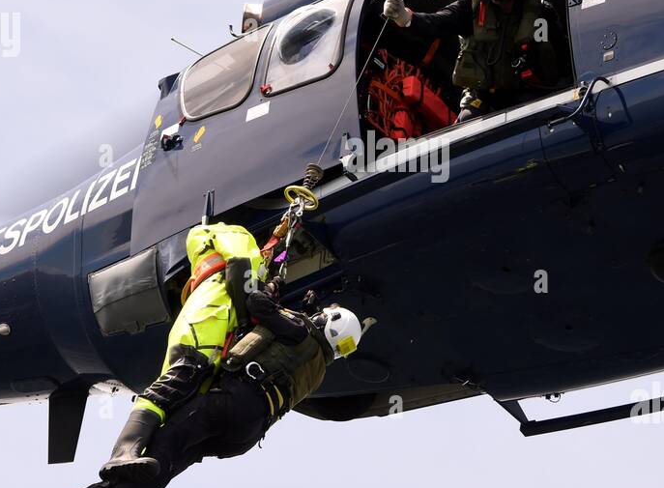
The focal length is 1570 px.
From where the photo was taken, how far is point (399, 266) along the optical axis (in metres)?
10.7

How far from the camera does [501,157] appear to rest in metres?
9.91

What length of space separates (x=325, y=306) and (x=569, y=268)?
1.79 m

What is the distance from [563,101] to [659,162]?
72cm

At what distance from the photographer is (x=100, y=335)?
1249 centimetres

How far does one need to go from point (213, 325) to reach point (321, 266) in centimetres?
117

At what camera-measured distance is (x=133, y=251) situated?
1206 centimetres

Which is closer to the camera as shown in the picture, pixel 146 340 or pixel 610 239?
pixel 610 239

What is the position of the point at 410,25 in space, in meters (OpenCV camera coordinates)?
(0.57, -1.58, 11.32)

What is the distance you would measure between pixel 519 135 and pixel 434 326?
1.88 metres

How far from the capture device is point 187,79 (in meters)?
12.5

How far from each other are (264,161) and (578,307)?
8.02 feet

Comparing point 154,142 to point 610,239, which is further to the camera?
point 154,142

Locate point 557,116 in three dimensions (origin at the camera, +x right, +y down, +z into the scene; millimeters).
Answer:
(1402, -794, 9698)

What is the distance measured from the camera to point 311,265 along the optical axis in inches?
432

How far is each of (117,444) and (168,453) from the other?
12.3 inches

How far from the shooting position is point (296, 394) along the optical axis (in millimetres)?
10094

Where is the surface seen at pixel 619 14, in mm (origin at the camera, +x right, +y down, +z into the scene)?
(1803, -1445, 9750)

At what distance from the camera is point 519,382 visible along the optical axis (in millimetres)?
11640

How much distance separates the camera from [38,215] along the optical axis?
13.6m
